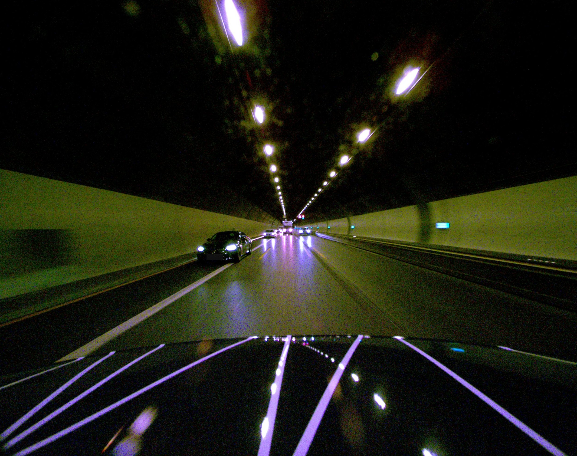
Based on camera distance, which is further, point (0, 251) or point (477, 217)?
point (477, 217)

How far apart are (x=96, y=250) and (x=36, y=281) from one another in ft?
6.33

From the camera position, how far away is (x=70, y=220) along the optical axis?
259 inches

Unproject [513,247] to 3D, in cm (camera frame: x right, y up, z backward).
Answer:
(1003, -86, -938)

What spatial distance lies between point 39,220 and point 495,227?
1750 cm

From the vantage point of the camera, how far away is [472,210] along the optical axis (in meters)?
11.5

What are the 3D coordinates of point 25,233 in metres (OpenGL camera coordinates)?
(-6.74, -0.15, -5.46)

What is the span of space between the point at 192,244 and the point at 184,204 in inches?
114

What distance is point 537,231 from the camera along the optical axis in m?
8.52

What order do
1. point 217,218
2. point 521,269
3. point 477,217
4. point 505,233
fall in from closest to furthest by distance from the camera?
1. point 521,269
2. point 505,233
3. point 477,217
4. point 217,218

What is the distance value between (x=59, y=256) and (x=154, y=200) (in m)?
4.69

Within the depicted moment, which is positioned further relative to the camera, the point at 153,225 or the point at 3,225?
the point at 153,225

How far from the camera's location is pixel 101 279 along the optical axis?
718 centimetres

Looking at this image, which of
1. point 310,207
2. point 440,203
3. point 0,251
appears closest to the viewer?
point 0,251

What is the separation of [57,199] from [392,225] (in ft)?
73.2

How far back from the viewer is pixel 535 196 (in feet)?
27.8

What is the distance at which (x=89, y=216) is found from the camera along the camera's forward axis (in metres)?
7.21

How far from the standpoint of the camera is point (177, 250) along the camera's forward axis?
40.5 ft

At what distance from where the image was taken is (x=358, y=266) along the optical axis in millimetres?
8612

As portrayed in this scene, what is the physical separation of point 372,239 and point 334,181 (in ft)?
28.3

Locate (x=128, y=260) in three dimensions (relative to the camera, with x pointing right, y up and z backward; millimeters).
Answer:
(-6494, -1332, -8591)

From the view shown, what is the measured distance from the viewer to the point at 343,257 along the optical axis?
11.2 m

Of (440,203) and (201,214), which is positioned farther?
(201,214)
